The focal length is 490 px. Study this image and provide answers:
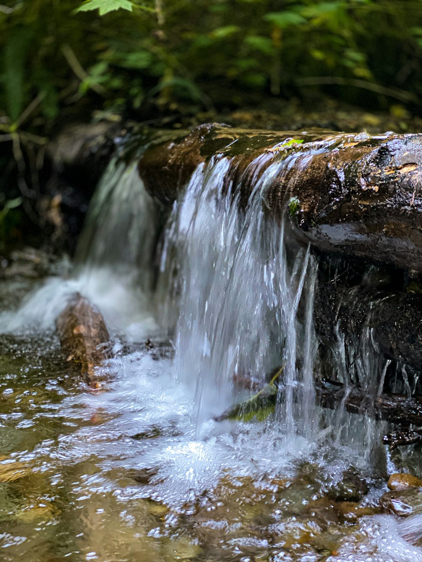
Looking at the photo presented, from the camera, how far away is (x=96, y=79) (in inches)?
219

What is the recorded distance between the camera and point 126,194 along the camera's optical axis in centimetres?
452

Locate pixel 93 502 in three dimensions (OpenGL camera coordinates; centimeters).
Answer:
(-49, -92, -201)

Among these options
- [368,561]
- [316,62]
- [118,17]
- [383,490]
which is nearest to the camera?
[368,561]

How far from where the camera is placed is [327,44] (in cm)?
629

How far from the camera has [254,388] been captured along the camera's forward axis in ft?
8.89

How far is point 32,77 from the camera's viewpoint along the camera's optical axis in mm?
5973

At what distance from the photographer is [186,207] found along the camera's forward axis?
3.29 meters

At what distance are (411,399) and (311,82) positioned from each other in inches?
214

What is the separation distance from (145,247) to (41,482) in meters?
2.74

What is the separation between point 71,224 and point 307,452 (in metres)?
4.25

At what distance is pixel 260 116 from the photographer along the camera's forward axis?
484 centimetres

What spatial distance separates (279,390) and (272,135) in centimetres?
150

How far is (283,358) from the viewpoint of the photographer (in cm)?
265

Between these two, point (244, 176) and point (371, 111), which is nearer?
point (244, 176)

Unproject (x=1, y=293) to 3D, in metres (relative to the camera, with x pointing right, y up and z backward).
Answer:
(-2.00, -0.12, -4.64)

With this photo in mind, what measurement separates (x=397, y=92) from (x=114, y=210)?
4.32 metres

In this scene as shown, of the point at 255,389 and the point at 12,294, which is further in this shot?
the point at 12,294

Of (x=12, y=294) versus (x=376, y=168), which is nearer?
(x=376, y=168)

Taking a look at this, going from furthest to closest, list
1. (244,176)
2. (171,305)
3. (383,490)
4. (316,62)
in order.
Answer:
1. (316,62)
2. (171,305)
3. (244,176)
4. (383,490)

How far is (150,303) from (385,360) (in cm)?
245

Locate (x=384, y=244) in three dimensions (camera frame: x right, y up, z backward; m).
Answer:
(0.74, 0.16, -2.08)

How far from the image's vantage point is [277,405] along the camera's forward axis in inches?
103
